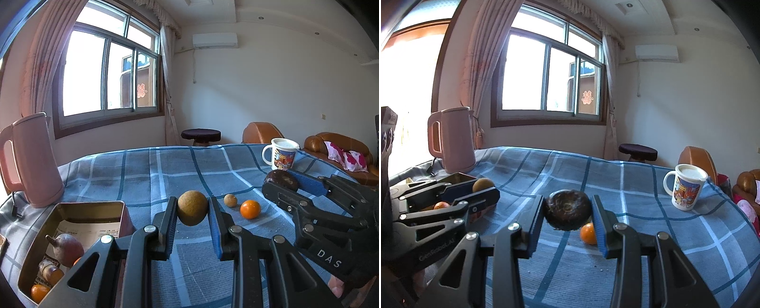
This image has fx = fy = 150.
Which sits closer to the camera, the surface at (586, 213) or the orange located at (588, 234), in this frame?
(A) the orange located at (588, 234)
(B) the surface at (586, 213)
(B) the surface at (586, 213)

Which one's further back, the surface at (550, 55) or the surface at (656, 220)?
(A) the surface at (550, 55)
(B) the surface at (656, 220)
(A) the surface at (550, 55)

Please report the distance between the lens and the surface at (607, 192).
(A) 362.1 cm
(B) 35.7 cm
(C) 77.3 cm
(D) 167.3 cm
(B) 35.7 cm

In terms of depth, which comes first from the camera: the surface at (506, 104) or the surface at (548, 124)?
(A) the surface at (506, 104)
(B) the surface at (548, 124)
(A) the surface at (506, 104)

